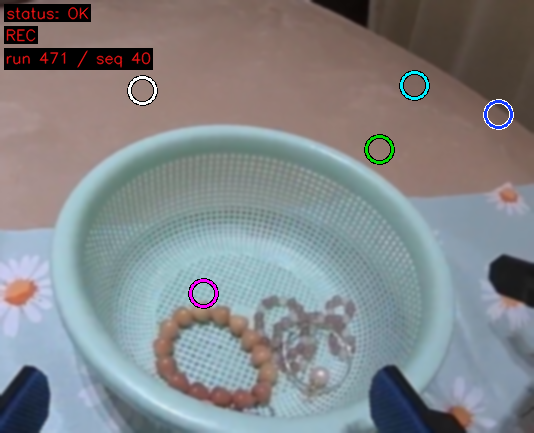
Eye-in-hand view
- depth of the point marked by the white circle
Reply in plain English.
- Estimated at 47.1 cm.
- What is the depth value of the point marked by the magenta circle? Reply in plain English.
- 26.1 cm, roughly.
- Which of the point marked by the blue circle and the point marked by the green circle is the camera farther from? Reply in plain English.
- It would be the point marked by the blue circle.
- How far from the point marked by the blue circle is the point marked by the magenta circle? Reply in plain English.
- Looks like 70.6 cm.
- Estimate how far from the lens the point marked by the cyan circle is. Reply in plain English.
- Approximately 65.8 cm.
